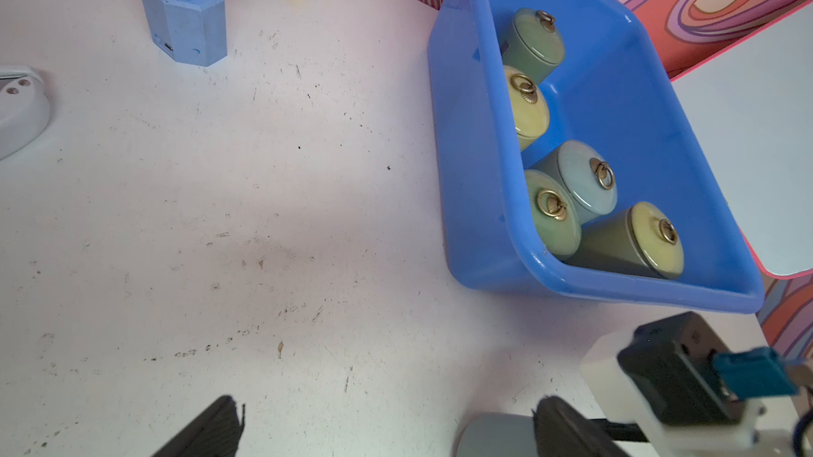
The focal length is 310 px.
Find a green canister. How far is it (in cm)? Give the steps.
Position in the image: (532, 46)
Edges: (507, 26), (562, 61)
Span in the image = √((562 − 507)² + (61 − 26)²) = 65 px
Actual span ≈ 7.7 cm
Distance = focal length × actual span / span in the image = 310 × 7.7 / 65 = 36.7 cm
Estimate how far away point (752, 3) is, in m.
0.501
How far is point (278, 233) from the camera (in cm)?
26.0
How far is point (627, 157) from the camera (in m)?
0.415
